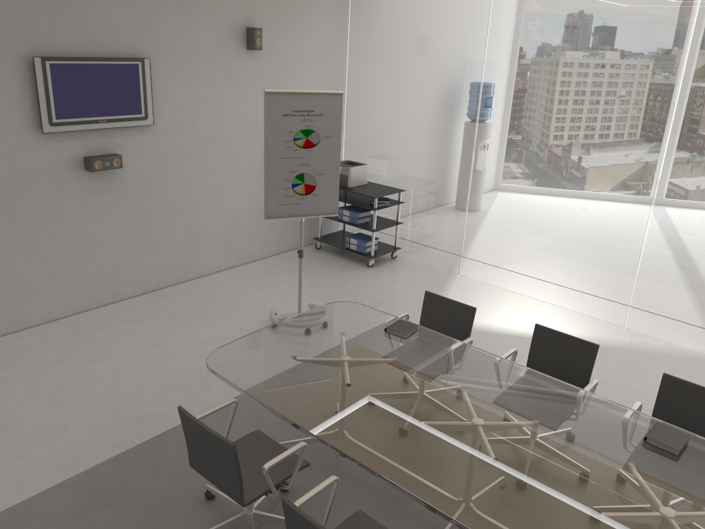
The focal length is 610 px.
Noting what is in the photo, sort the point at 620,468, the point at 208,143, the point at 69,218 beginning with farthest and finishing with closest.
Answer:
1. the point at 208,143
2. the point at 69,218
3. the point at 620,468

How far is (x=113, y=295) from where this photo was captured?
5864 millimetres

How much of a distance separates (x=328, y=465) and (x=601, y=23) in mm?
4453

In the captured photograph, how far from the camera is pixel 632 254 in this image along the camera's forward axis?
5.73 metres

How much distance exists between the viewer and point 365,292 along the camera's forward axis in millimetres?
6441

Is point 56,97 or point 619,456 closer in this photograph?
point 619,456

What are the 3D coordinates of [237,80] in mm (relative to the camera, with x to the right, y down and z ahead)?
(-1187, -1896, 6286)

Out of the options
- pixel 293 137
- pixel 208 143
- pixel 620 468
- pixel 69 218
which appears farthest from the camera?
pixel 208 143

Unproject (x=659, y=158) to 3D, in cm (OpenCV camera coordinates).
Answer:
(271, -94, 538)

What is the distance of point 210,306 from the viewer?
5.93m

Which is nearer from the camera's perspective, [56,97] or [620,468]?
[620,468]

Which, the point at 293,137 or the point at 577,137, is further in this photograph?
the point at 577,137

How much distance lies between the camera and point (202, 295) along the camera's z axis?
615 centimetres

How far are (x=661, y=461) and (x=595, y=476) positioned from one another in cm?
38

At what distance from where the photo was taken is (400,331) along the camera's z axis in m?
3.92

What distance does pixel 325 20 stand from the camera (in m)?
6.99

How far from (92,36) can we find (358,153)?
3443 millimetres

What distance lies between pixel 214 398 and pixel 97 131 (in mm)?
2604

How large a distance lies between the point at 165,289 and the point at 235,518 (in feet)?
11.4

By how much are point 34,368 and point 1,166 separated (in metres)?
1.60

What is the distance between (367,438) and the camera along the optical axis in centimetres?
291

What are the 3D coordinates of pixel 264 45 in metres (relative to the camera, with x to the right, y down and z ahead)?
(-0.93, -2.30, 6.43)

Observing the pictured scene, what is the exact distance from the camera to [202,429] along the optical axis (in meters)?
2.83
